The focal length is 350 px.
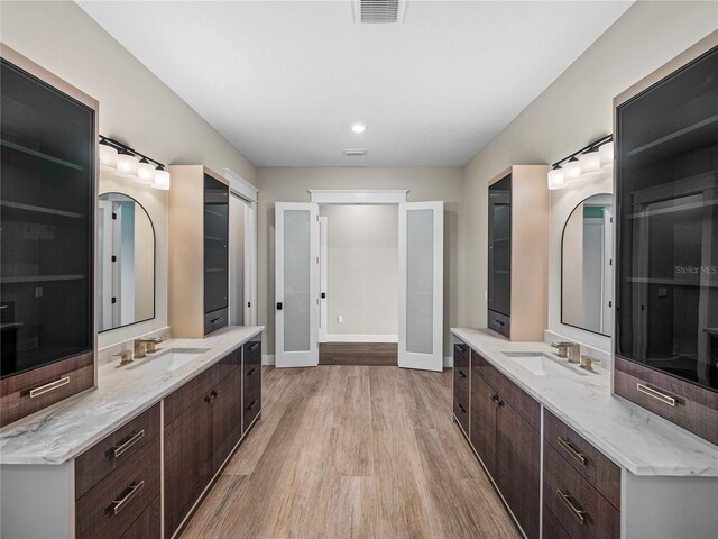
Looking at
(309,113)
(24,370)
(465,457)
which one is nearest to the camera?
(24,370)

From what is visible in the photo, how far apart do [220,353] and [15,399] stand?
110 centimetres

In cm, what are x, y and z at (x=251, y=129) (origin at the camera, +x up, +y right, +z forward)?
(143, -110, 358)

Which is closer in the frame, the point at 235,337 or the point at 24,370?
the point at 24,370

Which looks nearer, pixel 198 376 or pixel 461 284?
pixel 198 376

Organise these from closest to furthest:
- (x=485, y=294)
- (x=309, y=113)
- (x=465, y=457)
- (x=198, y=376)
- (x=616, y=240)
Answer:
(x=616, y=240)
(x=198, y=376)
(x=465, y=457)
(x=309, y=113)
(x=485, y=294)

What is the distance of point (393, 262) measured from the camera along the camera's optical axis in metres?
6.62

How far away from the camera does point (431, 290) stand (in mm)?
4840

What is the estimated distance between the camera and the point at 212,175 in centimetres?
289

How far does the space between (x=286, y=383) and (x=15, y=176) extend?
3484mm

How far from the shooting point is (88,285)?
159 cm

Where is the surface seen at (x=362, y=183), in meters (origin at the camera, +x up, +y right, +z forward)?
(1.22, 0.06, 4.99)

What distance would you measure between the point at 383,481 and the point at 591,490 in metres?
1.45

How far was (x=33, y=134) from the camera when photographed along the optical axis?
1.35 metres

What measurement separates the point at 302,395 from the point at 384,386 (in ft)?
3.23

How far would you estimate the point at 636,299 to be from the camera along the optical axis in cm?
147

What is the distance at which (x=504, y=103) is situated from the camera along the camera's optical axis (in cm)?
298

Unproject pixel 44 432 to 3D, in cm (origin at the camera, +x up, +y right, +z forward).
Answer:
(-55, -107, 119)

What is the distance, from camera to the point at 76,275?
1535 millimetres

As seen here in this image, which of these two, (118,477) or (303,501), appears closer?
(118,477)

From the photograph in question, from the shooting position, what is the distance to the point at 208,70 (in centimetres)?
247

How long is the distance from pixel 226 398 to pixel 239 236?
2.92 m

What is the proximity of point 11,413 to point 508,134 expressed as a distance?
3.93m
